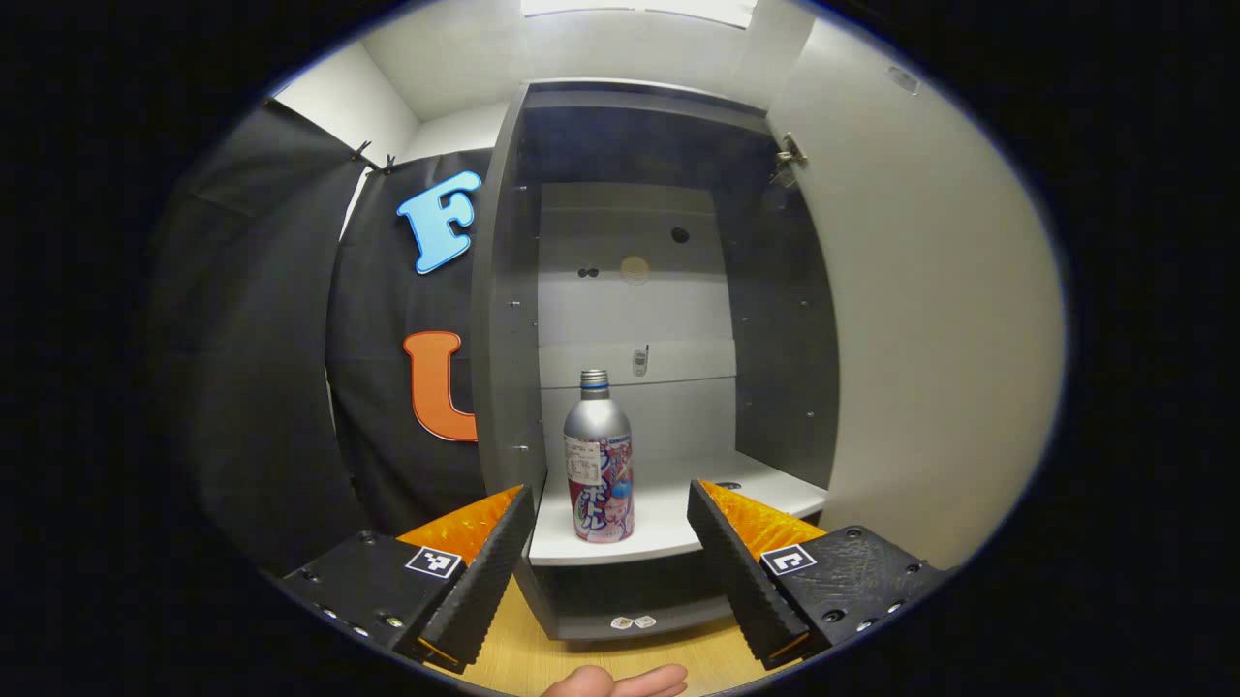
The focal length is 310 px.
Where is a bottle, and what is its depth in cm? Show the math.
Position in the image: (596, 424)
Edges: (566, 457), (631, 454)
Apparent size = sqrt((631 - 566)^2 + (457 - 454)^2) = 65 px
Actual size: about 5.6 cm
Distance from the camera = focal length * actual size / apparent size = 310 * 5.6 / 65 = 26.7 cm
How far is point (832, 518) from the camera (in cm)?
24.4
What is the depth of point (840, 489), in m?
0.245
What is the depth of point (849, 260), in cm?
24.1
